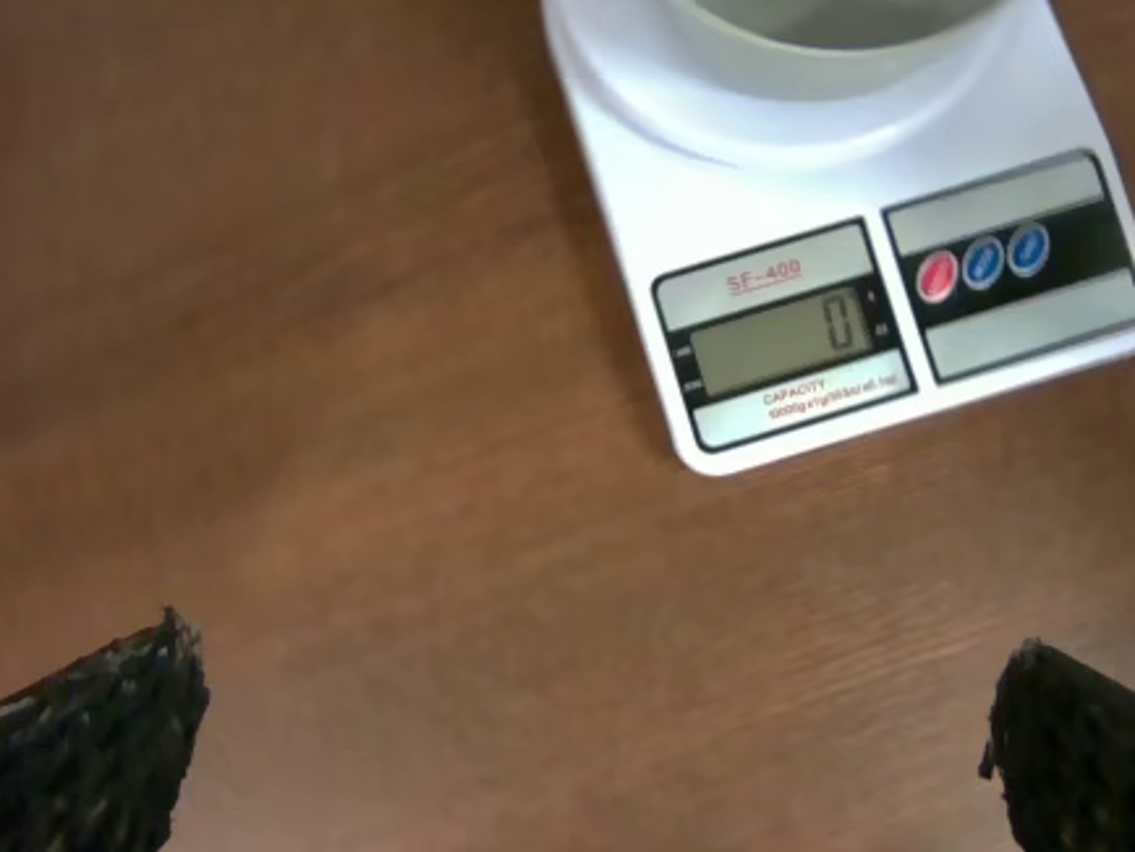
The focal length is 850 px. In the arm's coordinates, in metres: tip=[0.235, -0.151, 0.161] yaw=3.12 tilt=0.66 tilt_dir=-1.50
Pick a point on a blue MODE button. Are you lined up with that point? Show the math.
Blue MODE button: at (1026, 249)
Going straight down, the gripper lands at: (648, 606)
Offset right in the image ~ 0.114 m
Offset up in the image ~ 0.106 m
Image right, in the arm's axes = (cos(yaw), sin(yaw)) = (cos(3.12), sin(3.12)) = (-1.000, 0.022)
Image up, in the arm's axes = (-sin(yaw), cos(yaw)) = (-0.022, -1.000)
Move = offset right * image right + offset up * image up = 0.114 * (-1.000, 0.022) + 0.106 * (-0.022, -1.000) = (-0.116, -0.103) m
New position = tip + move = (0.235, -0.151) + (-0.116, -0.103) = (0.119, -0.254) m
Length of the move = sqrt((-0.116)**2 + (-0.103)**2) = 0.155 m
Lined up (within 0.02 m)? 0.155 >= 0.02, so no
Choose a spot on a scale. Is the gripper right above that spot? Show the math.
Scale: at (877, 241)
Going straight down, the gripper lands at: (648, 606)
Offset right in the image ~ 0.069 m
Offset up in the image ~ 0.109 m
Image right, in the arm's axes = (cos(yaw), sin(yaw)) = (cos(3.12), sin(3.12)) = (-1.000, 0.022)
Image up, in the arm's axes = (-sin(yaw), cos(yaw)) = (-0.022, -1.000)
Move = offset right * image right + offset up * image up = 0.069 * (-1.000, 0.022) + 0.109 * (-0.022, -1.000) = (-0.071, -0.107) m
New position = tip + move = (0.235, -0.151) + (-0.071, -0.107) = (0.164, -0.258) m
Length of the move = sqrt((-0.071)**2 + (-0.107)**2) = 0.128 m
Lined up (within 0.02 m)? 0.128 >= 0.02, so no
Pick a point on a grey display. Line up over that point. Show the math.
Grey display: at (759, 346)
Going straight down, the gripper lands at: (648, 606)
Offset right in the image ~ 0.033 m
Offset up in the image ~ 0.077 m
Image right, in the arm's axes = (cos(yaw), sin(yaw)) = (cos(3.12), sin(3.12)) = (-1.000, 0.022)
Image up, in the arm's axes = (-sin(yaw), cos(yaw)) = (-0.022, -1.000)
Move = offset right * image right + offset up * image up = 0.033 * (-1.000, 0.022) + 0.077 * (-0.022, -1.000) = (-0.035, -0.076) m
New position = tip + move = (0.235, -0.151) + (-0.035, -0.076) = (0.200, -0.227) m
Length of the move = sqrt((-0.035)**2 + (-0.076)**2) = 0.084 m
Lined up before moving (within 0.02 m)? 0.084 >= 0.02, so no
